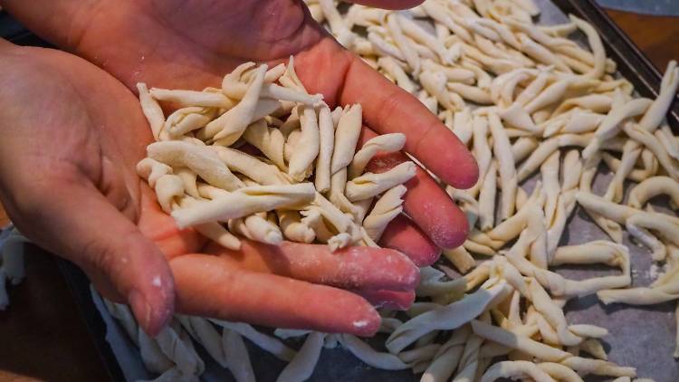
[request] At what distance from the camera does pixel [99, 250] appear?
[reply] Its depth is about 0.364 m.
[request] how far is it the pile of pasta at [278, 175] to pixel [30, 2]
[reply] Approximately 0.139 m.
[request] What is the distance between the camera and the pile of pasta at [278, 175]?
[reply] Looks like 0.428 m.
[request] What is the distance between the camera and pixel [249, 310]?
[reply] Its depth is about 0.372 m.
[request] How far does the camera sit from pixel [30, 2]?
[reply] Looks like 0.461 m.
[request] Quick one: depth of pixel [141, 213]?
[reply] About 0.403 m.
